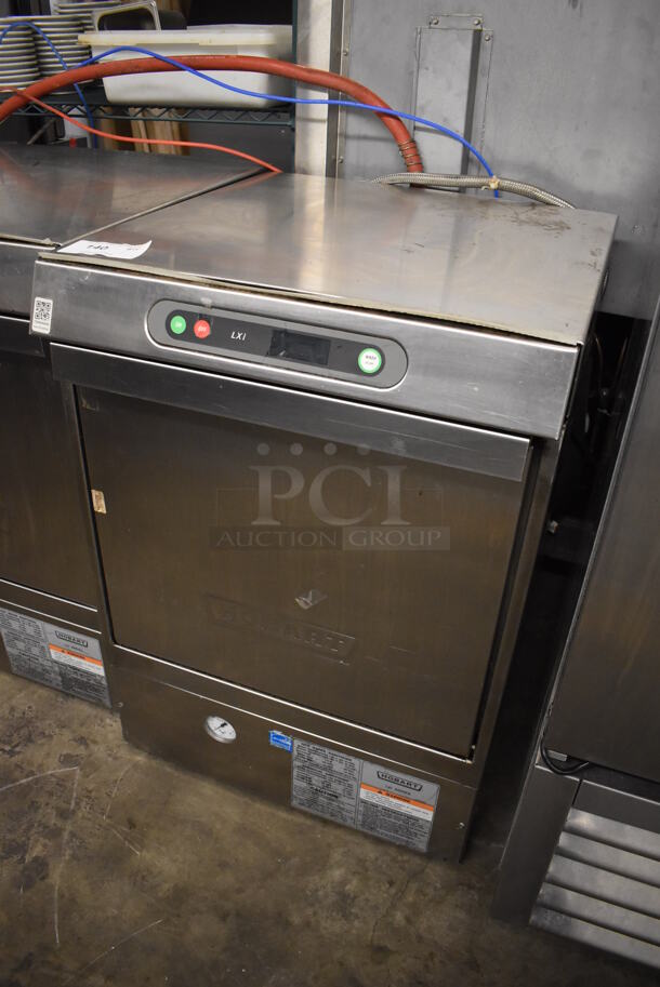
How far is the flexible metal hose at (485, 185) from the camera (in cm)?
128.8
